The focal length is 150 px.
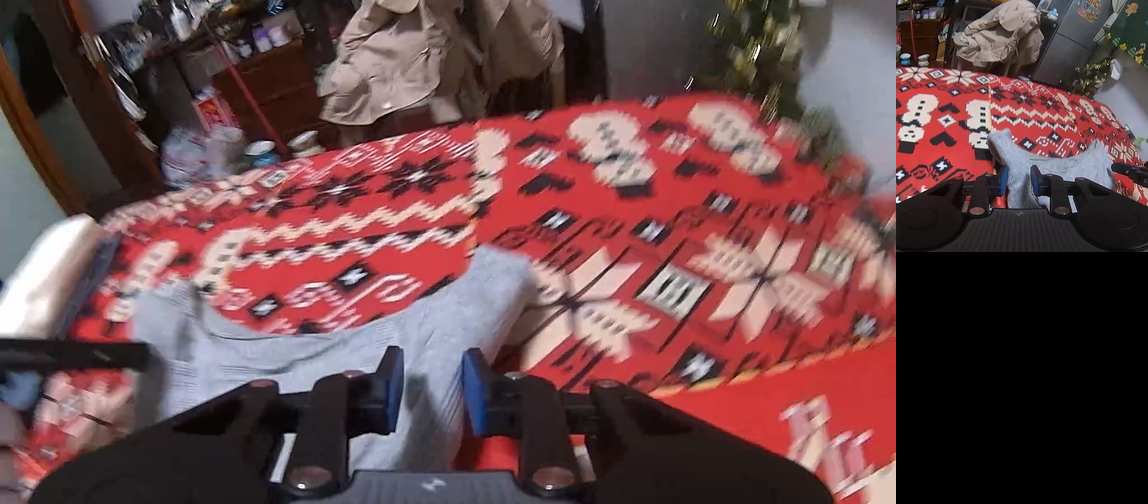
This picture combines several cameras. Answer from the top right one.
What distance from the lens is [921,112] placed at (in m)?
0.22

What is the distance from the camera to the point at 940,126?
0.21 metres

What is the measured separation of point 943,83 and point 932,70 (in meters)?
0.07

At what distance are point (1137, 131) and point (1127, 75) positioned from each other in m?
0.53

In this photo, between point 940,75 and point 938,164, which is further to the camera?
point 940,75

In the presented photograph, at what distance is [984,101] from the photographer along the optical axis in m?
0.29

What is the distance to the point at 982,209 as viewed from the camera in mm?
57

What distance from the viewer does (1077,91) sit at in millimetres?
1378

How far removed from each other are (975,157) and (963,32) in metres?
0.97

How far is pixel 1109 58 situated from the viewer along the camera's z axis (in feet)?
3.62

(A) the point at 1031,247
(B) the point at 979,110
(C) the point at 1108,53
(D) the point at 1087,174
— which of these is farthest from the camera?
(C) the point at 1108,53

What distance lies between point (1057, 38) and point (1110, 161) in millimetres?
1319

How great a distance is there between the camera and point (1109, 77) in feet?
3.90

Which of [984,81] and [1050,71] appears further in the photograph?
[1050,71]

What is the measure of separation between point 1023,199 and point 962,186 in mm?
92

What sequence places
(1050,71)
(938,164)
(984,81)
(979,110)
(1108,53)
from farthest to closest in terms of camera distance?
1. (1050,71)
2. (1108,53)
3. (984,81)
4. (979,110)
5. (938,164)

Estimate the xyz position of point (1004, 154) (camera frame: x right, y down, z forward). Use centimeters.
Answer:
(-2.1, 3.3, 16.8)

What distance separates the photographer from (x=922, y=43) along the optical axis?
1048 mm

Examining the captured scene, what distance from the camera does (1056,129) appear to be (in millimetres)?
299

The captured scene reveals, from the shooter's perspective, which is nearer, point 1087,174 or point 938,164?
point 938,164

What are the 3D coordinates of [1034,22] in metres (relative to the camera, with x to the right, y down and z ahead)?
(0.068, -0.552, 0.617)

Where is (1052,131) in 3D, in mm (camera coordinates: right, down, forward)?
(61, 11, 289)

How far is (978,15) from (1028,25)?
39.29 inches
